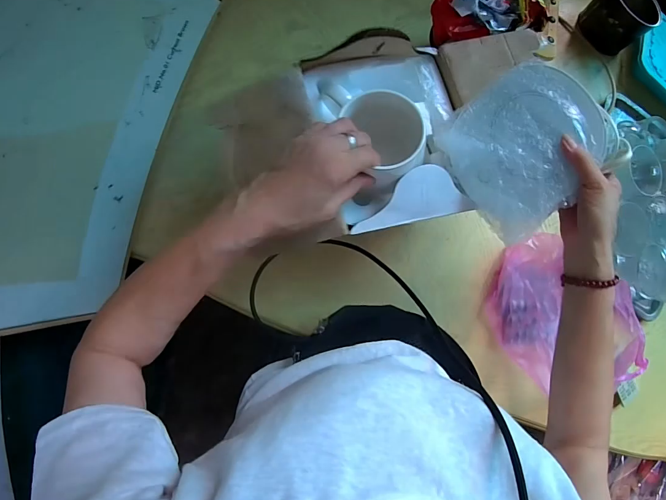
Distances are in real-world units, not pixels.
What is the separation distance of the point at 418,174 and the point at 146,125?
1.420 ft

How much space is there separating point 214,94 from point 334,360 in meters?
0.461

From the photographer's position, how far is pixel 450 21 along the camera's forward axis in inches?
14.37

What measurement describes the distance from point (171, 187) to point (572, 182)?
569 millimetres

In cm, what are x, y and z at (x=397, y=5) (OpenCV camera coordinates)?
(11.2, -41.3, 53.4)

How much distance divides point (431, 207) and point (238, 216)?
177 mm

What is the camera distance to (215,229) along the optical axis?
285mm

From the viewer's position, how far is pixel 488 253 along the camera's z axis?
21.24 inches

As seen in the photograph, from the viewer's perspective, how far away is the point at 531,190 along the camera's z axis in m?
0.310

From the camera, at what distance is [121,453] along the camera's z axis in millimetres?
177

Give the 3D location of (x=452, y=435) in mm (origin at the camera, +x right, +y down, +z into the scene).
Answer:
(83, 123, 225)

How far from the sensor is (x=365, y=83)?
0.370 meters

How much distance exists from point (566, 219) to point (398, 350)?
0.209m

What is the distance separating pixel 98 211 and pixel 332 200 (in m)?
0.408

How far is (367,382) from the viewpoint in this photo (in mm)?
239

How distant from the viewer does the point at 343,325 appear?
1.361 feet

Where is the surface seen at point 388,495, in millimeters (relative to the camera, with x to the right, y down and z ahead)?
(33, 136, 178)

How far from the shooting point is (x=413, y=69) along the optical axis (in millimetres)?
374
